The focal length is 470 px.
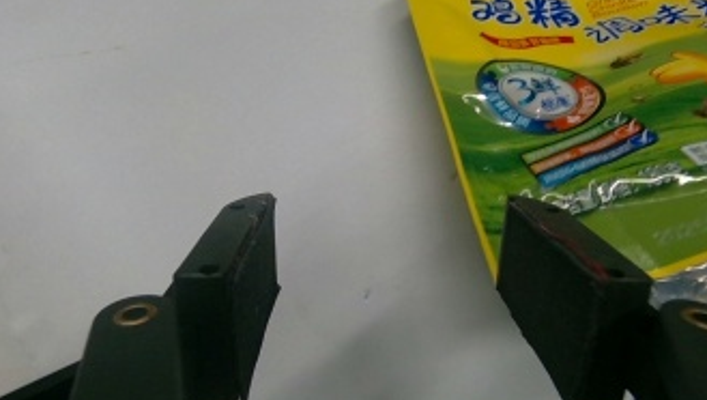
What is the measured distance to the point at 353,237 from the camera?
0.494ft

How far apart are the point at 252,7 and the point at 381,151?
10.3cm

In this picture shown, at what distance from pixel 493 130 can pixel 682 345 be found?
3.91 inches

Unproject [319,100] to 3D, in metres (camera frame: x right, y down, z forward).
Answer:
(-0.014, -0.039, 0.184)

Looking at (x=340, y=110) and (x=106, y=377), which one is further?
(x=340, y=110)

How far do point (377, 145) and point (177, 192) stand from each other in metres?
0.07

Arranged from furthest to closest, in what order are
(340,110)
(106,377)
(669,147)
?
(340,110), (669,147), (106,377)

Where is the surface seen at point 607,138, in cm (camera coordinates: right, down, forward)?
(7.5, -1.8, 14.0)

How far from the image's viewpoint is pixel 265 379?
126 millimetres

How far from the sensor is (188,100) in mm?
184

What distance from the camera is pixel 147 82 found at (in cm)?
18.9

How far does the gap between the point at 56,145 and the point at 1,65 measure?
2.32 inches

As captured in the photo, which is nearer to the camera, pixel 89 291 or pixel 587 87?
pixel 89 291

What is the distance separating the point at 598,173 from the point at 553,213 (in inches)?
2.06

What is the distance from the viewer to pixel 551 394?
0.12m

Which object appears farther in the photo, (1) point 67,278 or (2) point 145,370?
(1) point 67,278

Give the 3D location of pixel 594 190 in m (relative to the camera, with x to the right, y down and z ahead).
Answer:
(0.065, -0.003, 0.127)

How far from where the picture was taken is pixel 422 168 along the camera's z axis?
0.17 metres

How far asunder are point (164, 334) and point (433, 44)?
14.6 centimetres

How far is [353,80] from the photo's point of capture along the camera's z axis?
0.624ft

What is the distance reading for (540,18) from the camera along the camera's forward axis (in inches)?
7.67

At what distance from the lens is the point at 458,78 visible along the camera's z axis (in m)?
0.16

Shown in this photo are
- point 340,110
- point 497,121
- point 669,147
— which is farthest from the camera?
point 340,110
